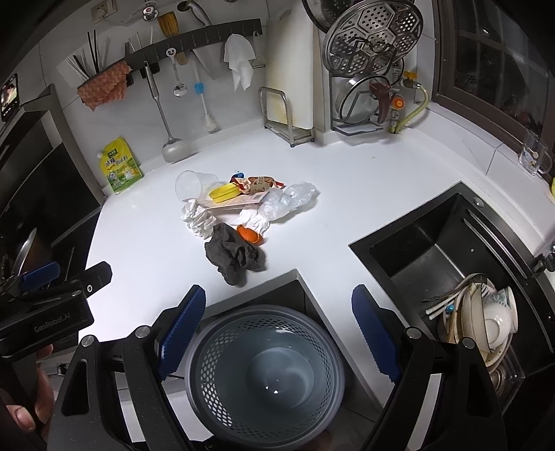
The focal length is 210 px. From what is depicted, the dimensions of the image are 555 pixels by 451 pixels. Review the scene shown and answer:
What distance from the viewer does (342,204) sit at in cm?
40.7

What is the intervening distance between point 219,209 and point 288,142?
0.343m

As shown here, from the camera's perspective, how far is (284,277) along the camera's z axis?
33.2 cm

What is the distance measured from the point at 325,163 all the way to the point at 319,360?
1.514 feet

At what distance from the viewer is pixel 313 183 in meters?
0.460

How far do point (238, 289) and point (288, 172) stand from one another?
0.310m

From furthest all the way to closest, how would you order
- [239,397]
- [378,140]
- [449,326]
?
[378,140]
[239,397]
[449,326]

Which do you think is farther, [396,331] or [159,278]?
[159,278]

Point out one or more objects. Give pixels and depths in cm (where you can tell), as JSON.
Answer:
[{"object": "sink", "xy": [441, 253], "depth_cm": 50.5}, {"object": "dark cloth", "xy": [234, 255], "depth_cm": 31.4}, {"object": "grey mesh bin", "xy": [265, 375]}]

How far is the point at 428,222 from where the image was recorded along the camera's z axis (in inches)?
15.66

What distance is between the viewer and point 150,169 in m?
0.638

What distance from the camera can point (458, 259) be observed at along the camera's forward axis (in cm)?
45.3

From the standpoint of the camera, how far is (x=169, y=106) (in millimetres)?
528

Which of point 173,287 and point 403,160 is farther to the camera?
point 403,160

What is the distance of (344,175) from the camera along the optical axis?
0.468 meters

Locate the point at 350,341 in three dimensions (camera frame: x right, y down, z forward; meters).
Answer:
(0.094, 0.136, 0.242)

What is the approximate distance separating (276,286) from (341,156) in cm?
38.8

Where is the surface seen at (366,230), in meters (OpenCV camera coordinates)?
(0.156, -0.011, 0.356)
